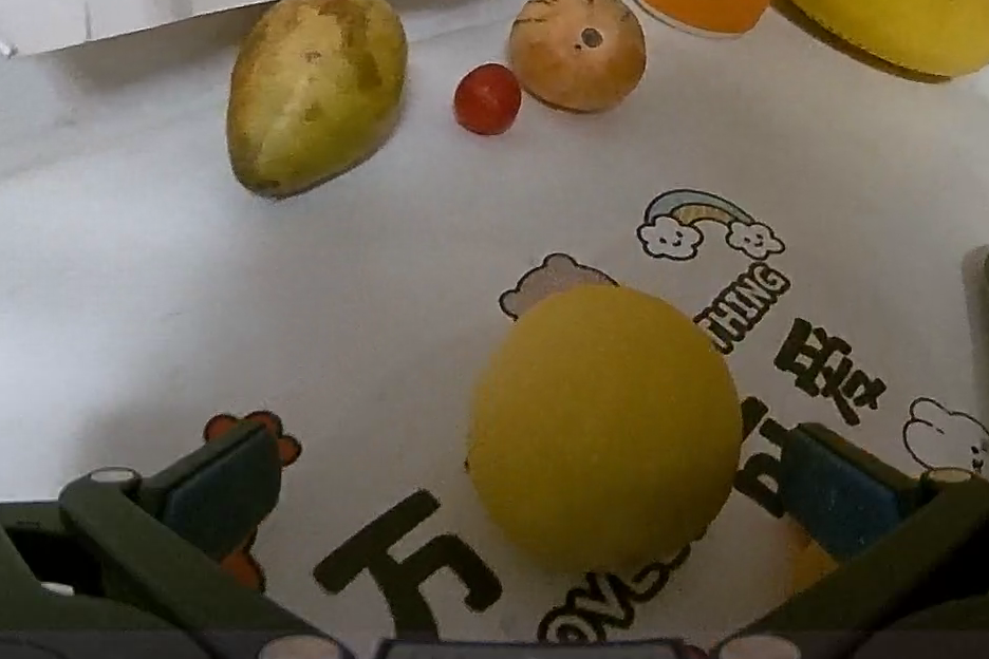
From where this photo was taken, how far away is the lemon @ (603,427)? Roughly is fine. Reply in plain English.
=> The lemon @ (603,427) appears at a camera distance of 14 centimeters.
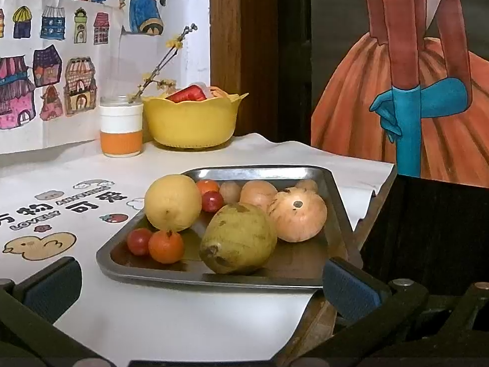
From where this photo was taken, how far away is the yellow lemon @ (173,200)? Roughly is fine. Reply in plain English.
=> The yellow lemon @ (173,200) appears at a camera distance of 34 centimeters.
